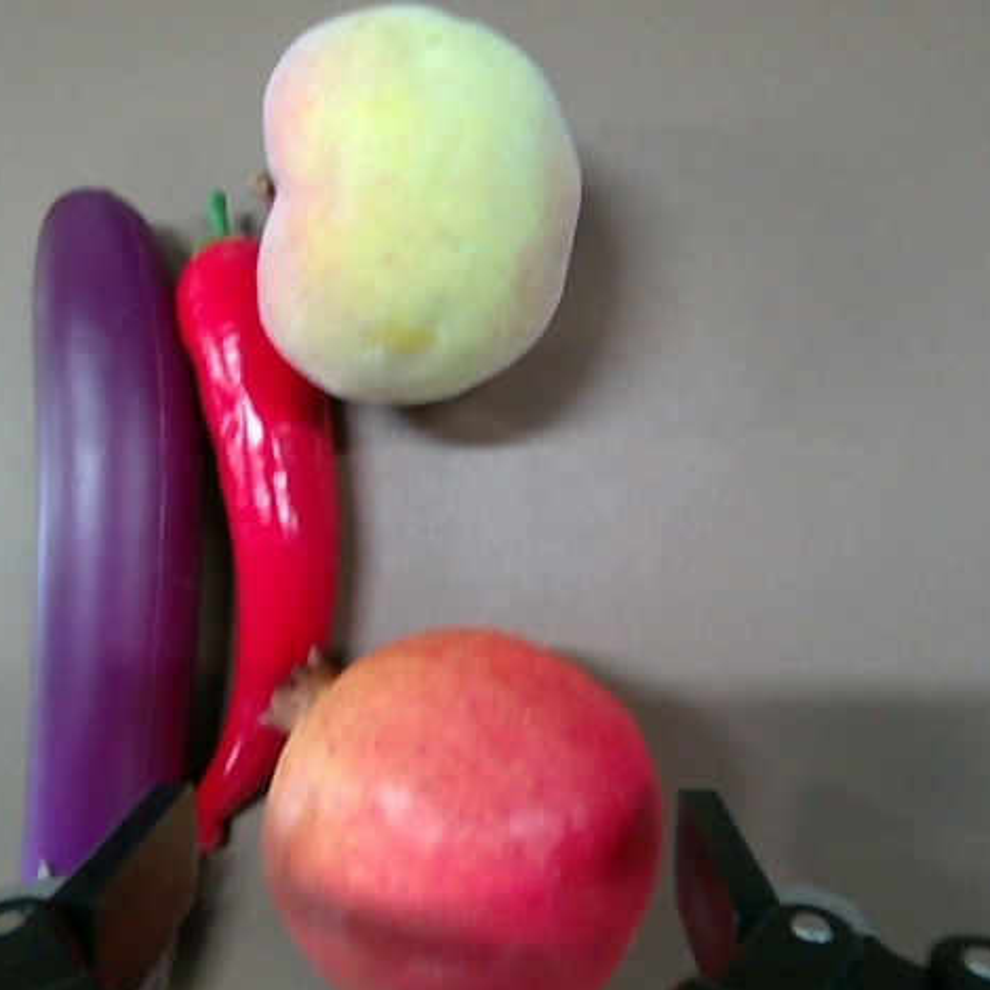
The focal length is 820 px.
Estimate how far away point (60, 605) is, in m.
0.20
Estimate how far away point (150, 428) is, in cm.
19.8
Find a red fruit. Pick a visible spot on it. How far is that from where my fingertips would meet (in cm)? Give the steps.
Where the fingertips would meet: pixel (444, 805), depth ≈ 16.4 cm
Red fruit: pixel (462, 812), depth ≈ 13.4 cm
Forward = object depth − fingertip depth = 13.4 − 16.4 = -3.0 cm
Right of the fingertips ≈ 0.5 cm
Down from the fingertips ≈ -1.0 cm
Total distance = √(forward² + right² + down²) = √((-3.0)² + 0.5² + (-1.0)²) = 3.2 cm
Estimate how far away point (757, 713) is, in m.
0.19
